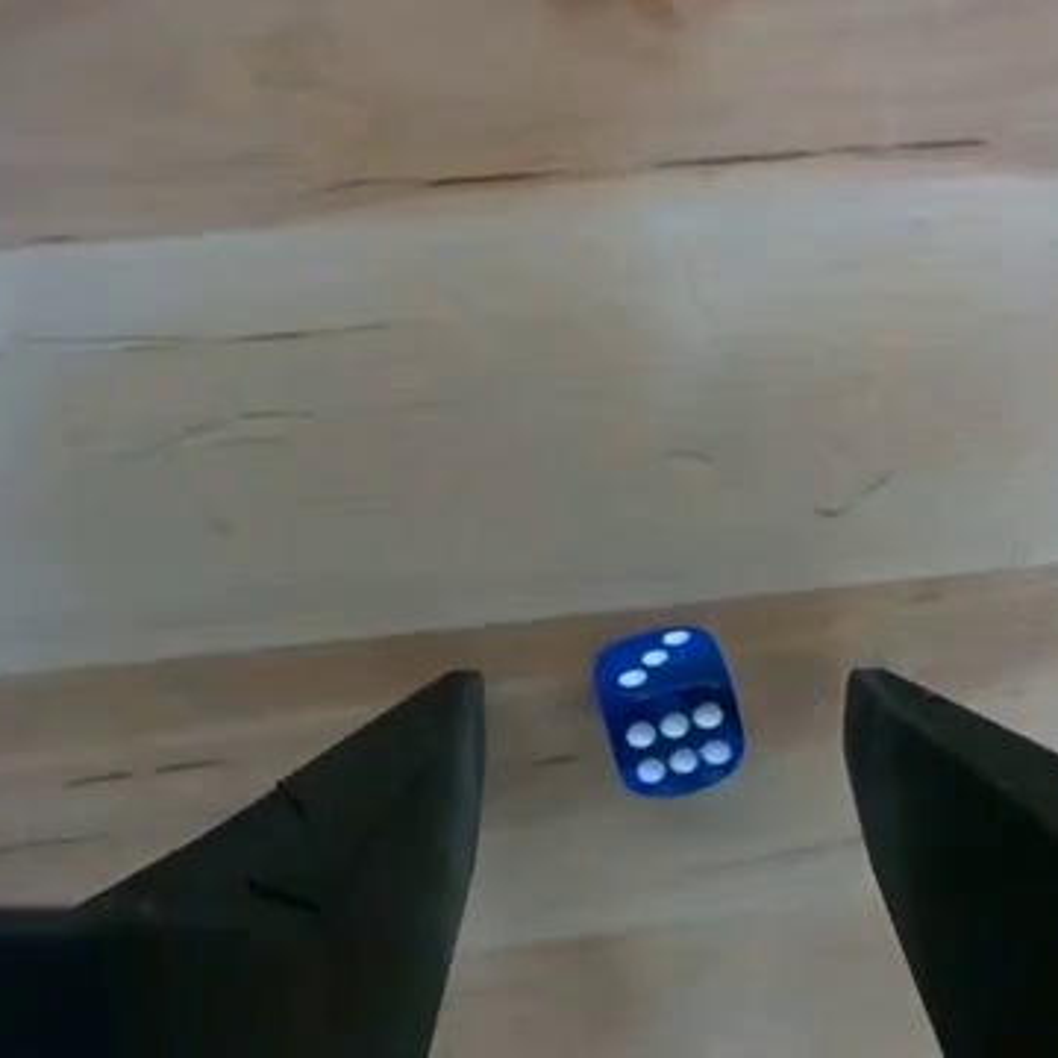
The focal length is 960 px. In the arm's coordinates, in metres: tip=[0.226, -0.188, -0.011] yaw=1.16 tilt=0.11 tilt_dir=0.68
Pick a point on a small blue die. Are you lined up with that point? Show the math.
Small blue die: pixel (659, 674)
Going straight down, the gripper lands at: (675, 703)
Offset right in the picture ≈ -0.004 m
Offset up in the picture ≈ 0.008 m
Picture right, in the arm's axes = (cos(yaw), sin(yaw)) = (cos(1.16), sin(1.16)) = (0.399, 0.917)
Picture up, in the arm's axes = (-sin(yaw), cos(yaw)) = (-0.917, 0.399)
Move = offset right × picture right + offset up × picture up = -0.004 × (0.399, 0.917) + 0.008 × (-0.917, 0.399) = (-0.009, 0.000) m
Target = tip + move = (0.226, -0.188) + (-0.009, 0.000) = (0.217, -0.188) m
Length of the move = √((-0.009)² + 0.000²) = 0.009 m
Lined up (within 0.02 m)? 0.009 < 0.02, so yes
